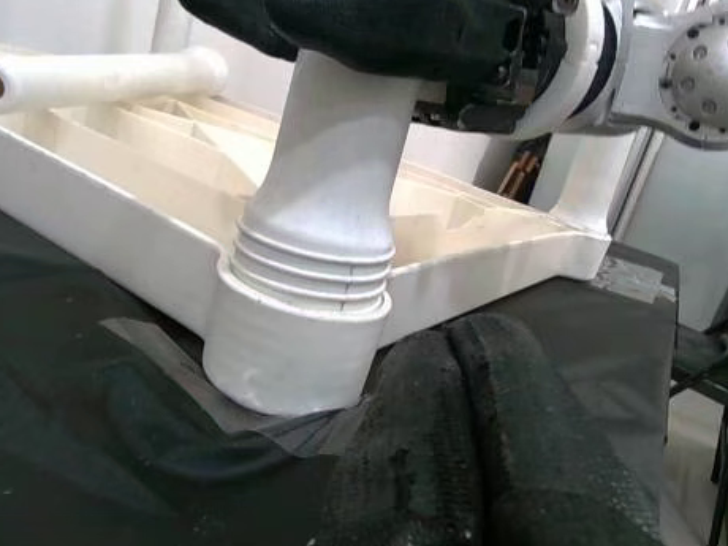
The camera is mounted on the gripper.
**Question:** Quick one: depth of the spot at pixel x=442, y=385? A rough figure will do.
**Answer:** around 8 centimeters

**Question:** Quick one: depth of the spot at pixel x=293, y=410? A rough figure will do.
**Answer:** around 22 centimeters

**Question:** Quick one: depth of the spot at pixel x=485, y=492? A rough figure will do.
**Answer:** around 6 centimeters

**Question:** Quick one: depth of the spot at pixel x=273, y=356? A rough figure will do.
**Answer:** around 22 centimeters

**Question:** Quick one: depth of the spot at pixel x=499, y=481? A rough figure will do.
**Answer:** around 6 centimeters

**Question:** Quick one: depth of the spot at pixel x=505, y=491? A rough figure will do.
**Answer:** around 6 centimeters

